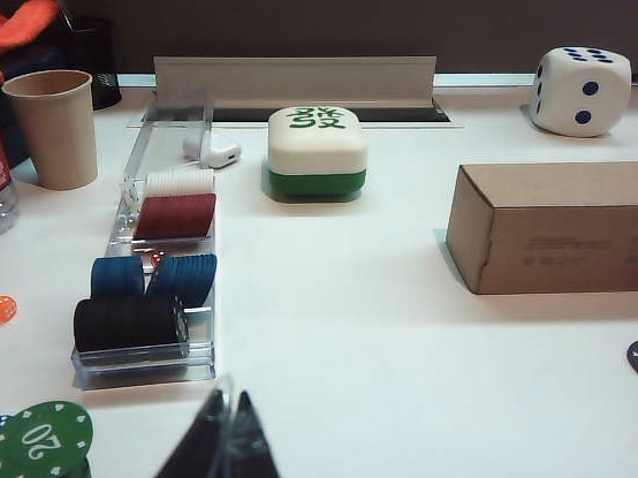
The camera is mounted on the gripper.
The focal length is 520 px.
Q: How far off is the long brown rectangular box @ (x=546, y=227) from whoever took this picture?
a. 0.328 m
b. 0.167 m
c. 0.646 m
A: a. 0.328 m
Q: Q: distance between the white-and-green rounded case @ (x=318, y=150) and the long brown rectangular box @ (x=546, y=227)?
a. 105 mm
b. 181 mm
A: b. 181 mm
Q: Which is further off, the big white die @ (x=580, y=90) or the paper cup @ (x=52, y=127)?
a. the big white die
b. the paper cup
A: a. the big white die
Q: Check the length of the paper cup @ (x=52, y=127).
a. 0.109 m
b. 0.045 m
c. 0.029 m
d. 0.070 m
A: a. 0.109 m
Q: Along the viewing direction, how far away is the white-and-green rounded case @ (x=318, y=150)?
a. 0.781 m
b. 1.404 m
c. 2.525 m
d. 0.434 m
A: d. 0.434 m
